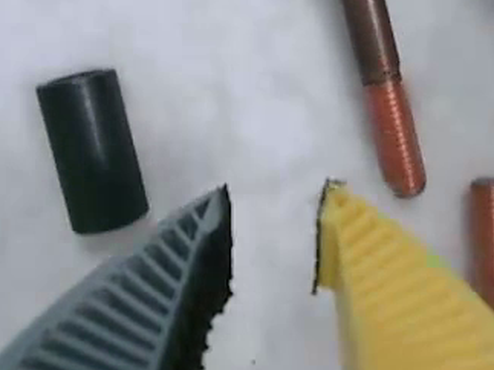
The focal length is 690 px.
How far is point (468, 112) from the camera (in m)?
0.163
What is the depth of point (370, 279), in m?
0.101
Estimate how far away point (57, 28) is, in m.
0.167
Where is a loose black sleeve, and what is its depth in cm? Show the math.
Pixel: (94, 150)
Opposite edges: (74, 74), (113, 229)
Size in pixels = sqrt((113 - 74)^2 + (229 - 74)^2) = 160 px
Actual size: about 3.6 cm
Distance = focal length * actual size / size in pixels = 690 * 3.6 / 160 = 15.5 cm
